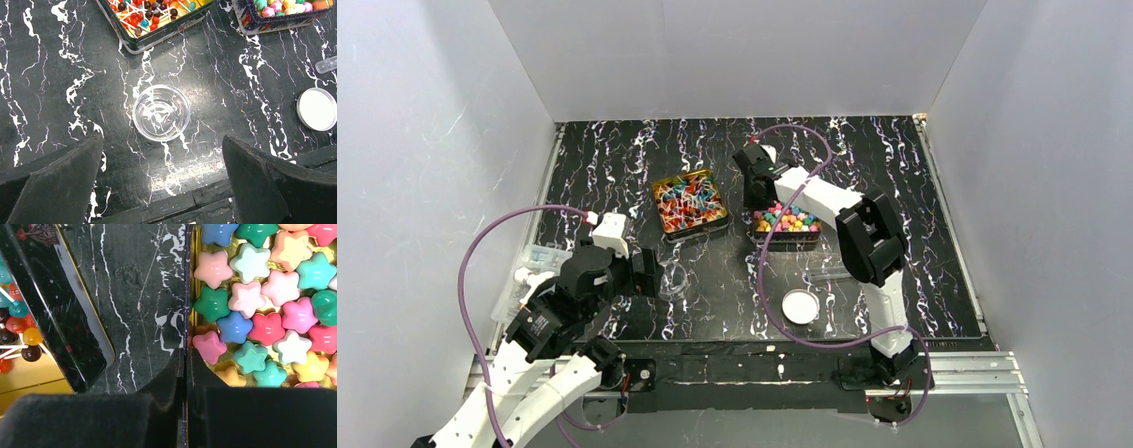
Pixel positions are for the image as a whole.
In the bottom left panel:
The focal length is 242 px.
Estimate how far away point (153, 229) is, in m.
0.161
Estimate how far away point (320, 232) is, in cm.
13.3
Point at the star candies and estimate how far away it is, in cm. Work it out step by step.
Location: (287, 297)
Opposite edges: (261, 286), (299, 290)
Size in pixels = sqrt((299 - 261)^2 + (290 - 286)^2) = 38 px
Actual size: about 2.3 cm
Distance = focal length * actual size / size in pixels = 242 * 2.3 / 38 = 14.6 cm
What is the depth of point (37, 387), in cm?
21.1
